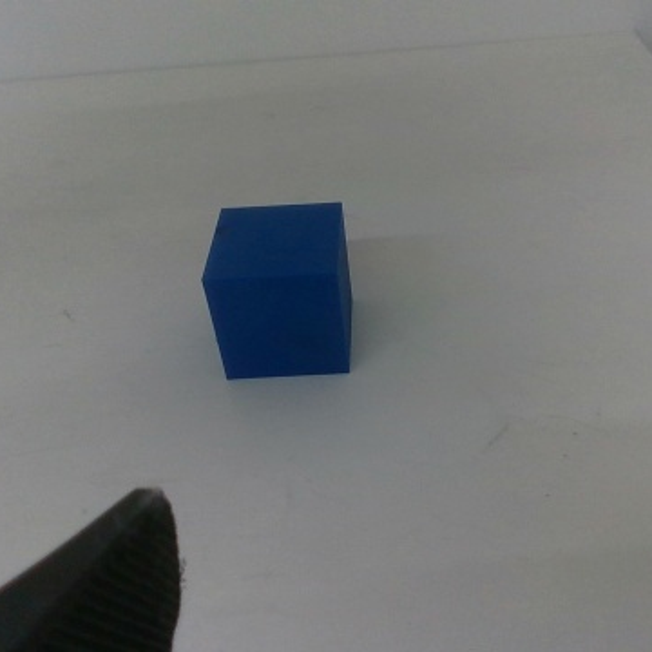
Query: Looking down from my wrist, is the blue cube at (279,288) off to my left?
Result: Yes
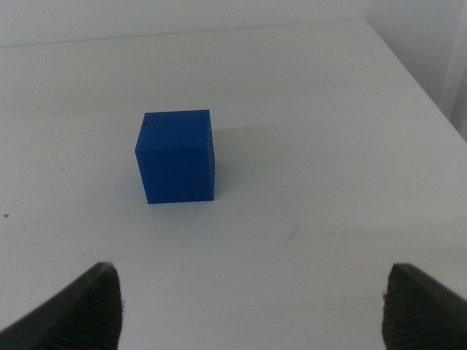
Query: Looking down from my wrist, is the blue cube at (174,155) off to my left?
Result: Yes
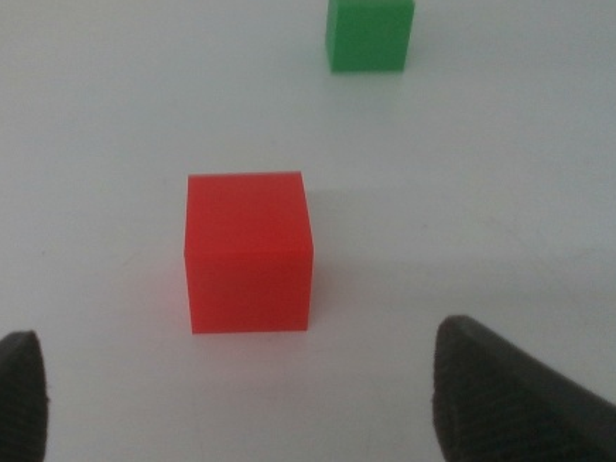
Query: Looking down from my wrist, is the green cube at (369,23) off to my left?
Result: No
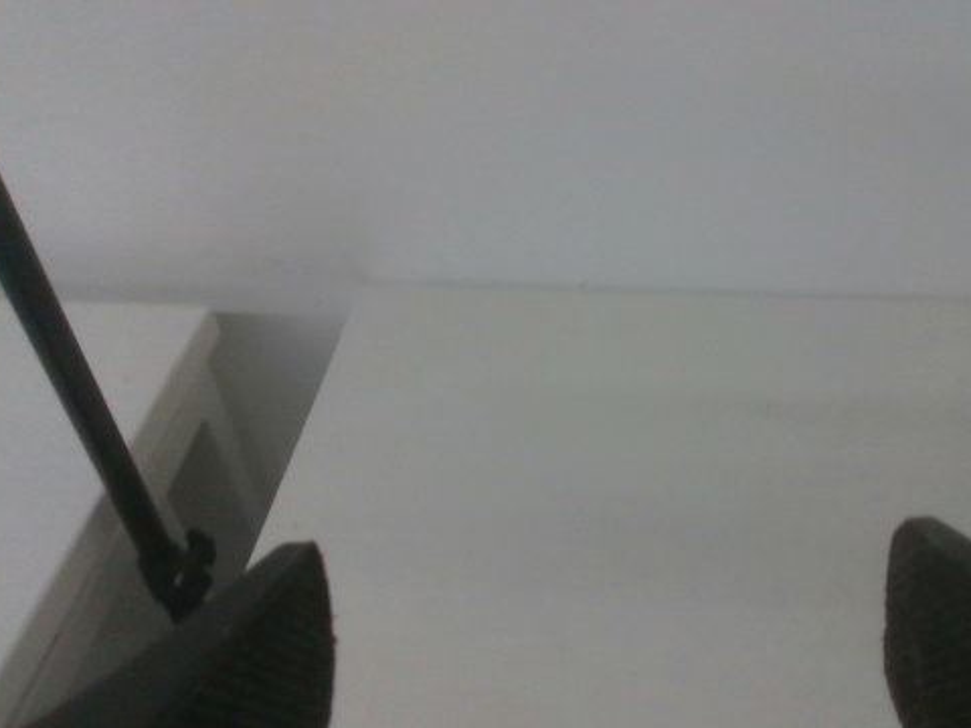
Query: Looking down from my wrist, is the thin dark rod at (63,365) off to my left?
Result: Yes
